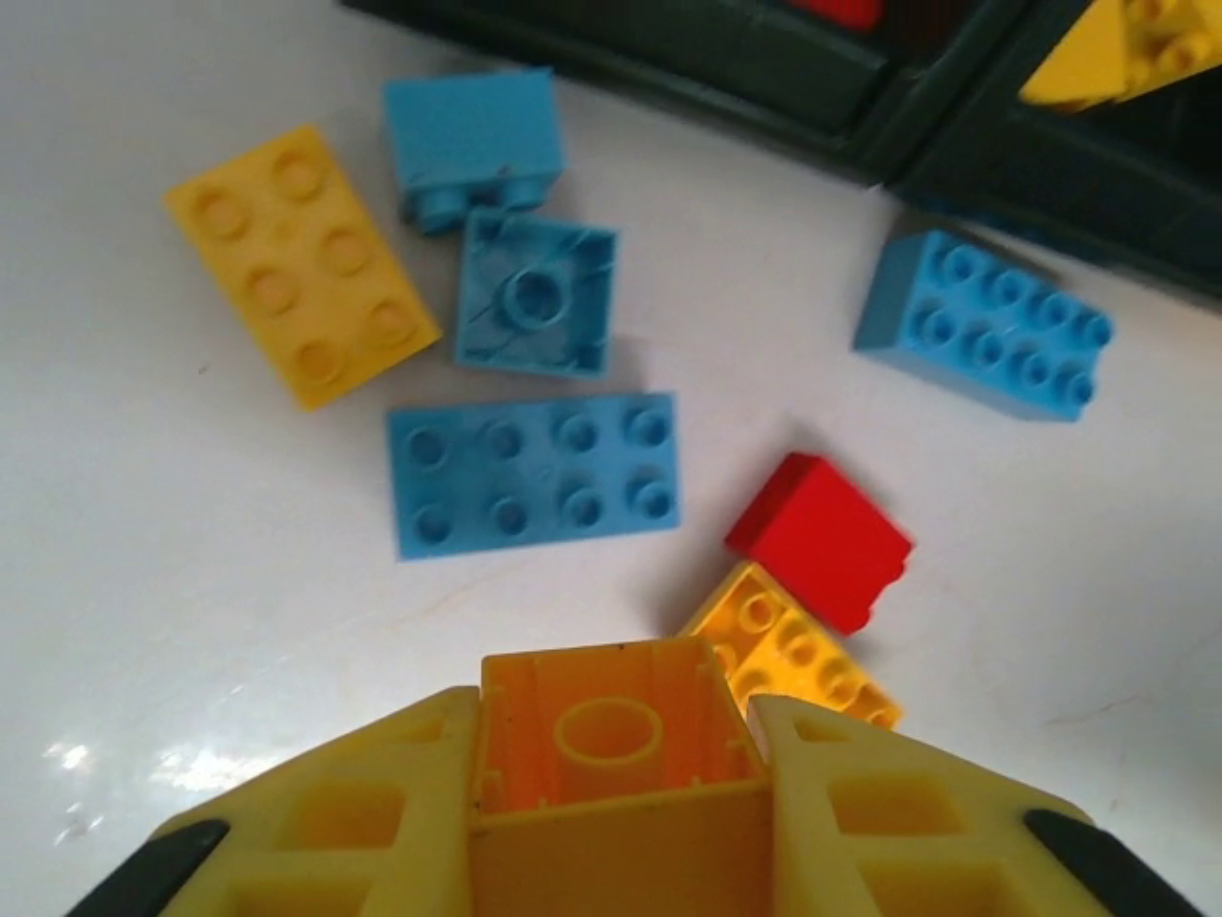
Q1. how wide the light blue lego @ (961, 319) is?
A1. roughly 3.4 centimetres

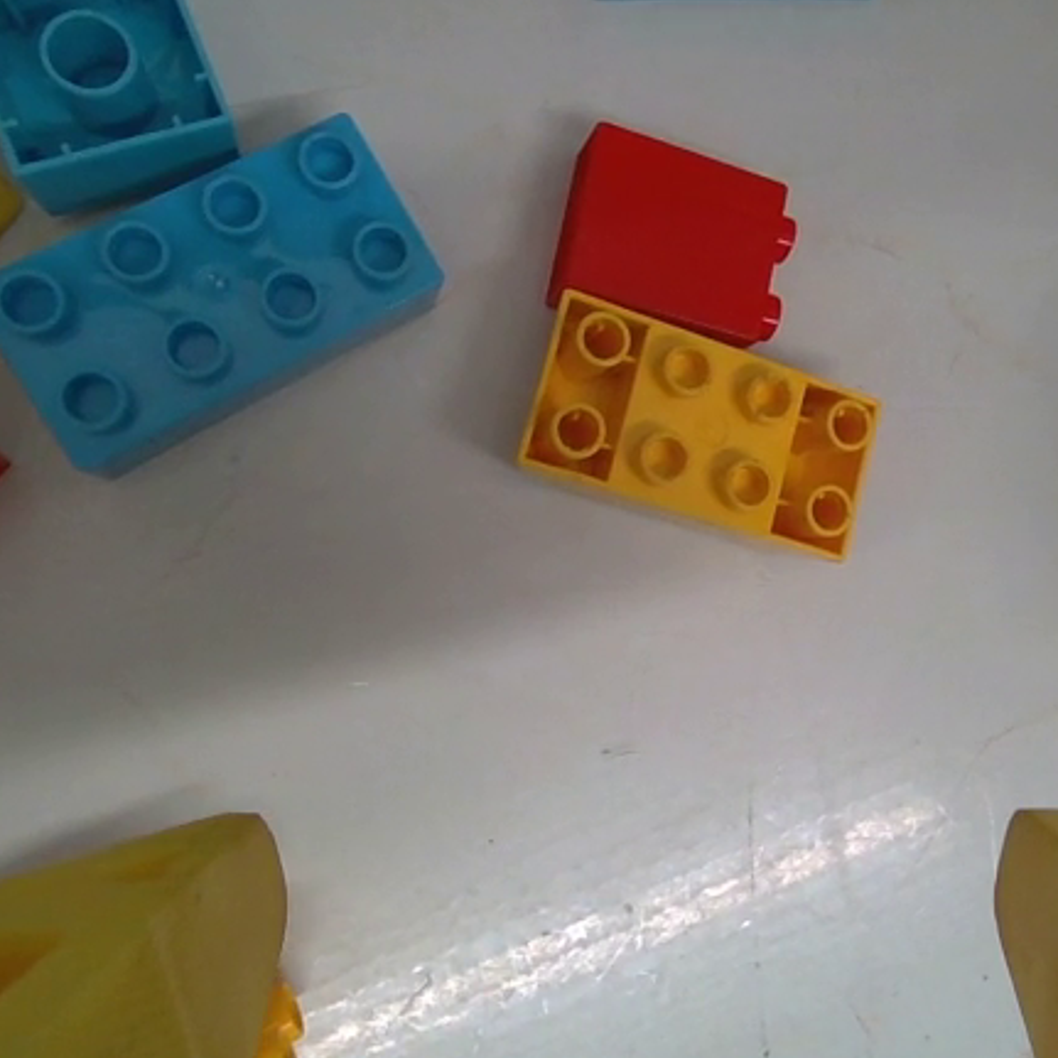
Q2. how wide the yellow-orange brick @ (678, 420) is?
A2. roughly 3.1 centimetres

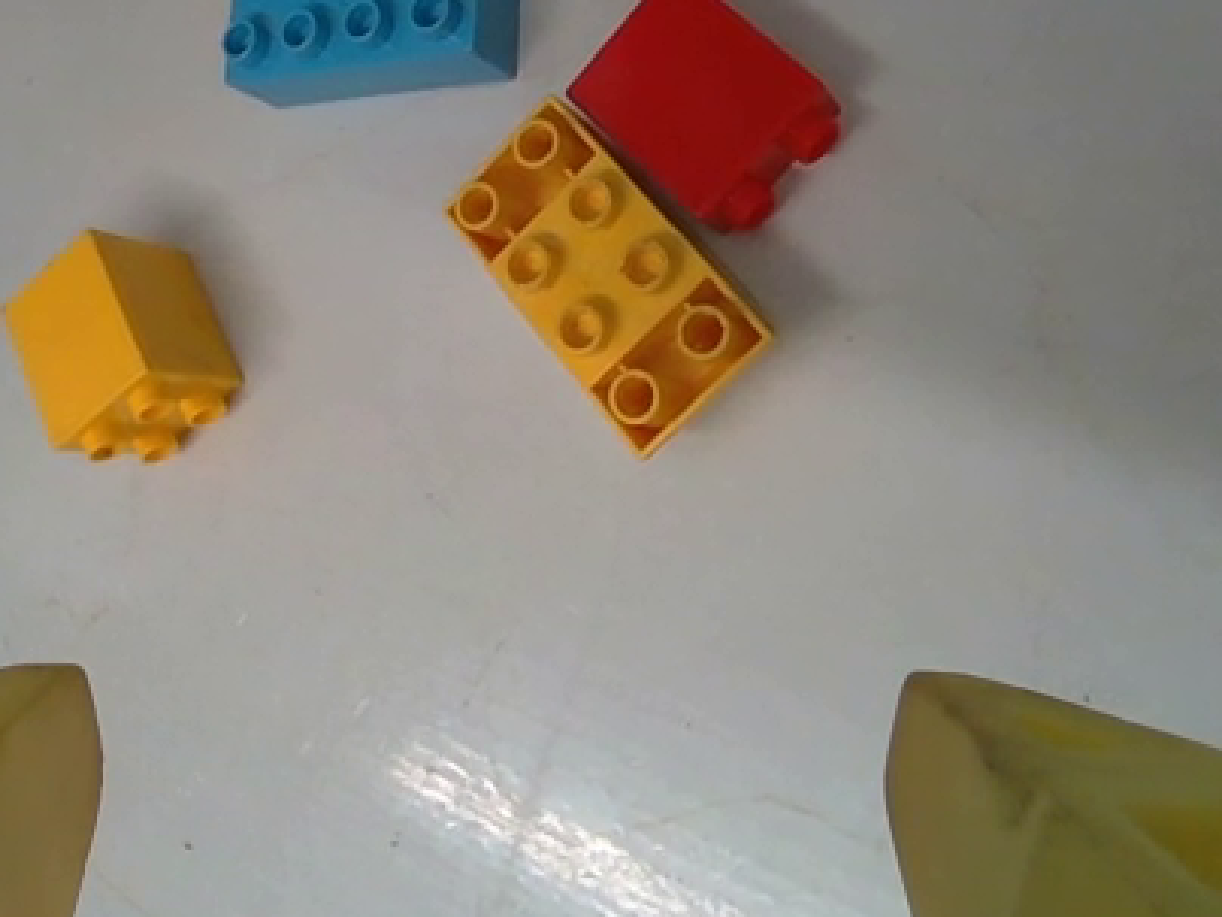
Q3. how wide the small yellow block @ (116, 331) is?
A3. roughly 4.3 centimetres

